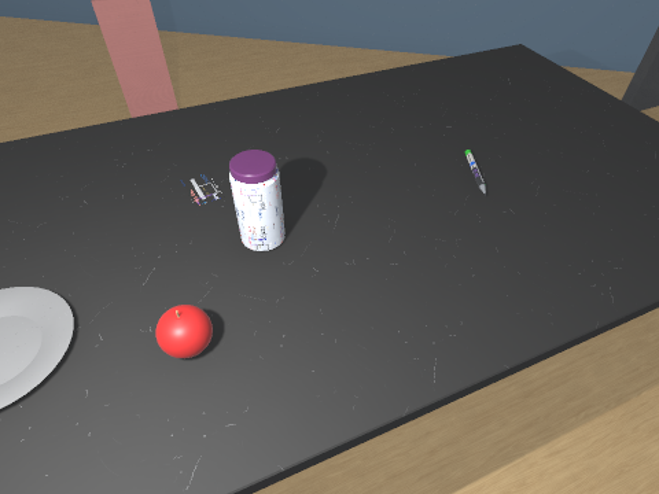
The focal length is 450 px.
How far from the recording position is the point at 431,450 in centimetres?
113.3

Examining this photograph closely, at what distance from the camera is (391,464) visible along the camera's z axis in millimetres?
1110

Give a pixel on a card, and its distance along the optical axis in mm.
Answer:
(202, 188), 828 mm

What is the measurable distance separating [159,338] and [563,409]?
112.7 centimetres

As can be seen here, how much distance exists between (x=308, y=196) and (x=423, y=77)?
0.552 meters

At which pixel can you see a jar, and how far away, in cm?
[257, 199], 63.7 cm

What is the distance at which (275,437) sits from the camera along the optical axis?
0.509 meters

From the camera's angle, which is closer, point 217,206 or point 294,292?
point 294,292

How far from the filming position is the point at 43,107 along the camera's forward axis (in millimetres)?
2353

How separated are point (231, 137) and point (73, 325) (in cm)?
50.0

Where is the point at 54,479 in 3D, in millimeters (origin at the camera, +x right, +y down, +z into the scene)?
(-292, 248, 478)

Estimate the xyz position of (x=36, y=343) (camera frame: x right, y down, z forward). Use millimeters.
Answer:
(-381, 127, 593)

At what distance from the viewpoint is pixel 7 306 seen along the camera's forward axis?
0.629 metres

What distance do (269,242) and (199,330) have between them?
0.643ft

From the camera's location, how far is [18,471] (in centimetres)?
48.4

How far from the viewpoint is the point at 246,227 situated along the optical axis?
2.229 ft

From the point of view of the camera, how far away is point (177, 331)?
0.541 metres

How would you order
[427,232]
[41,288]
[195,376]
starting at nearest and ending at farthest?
1. [195,376]
2. [41,288]
3. [427,232]

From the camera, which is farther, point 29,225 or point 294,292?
point 29,225
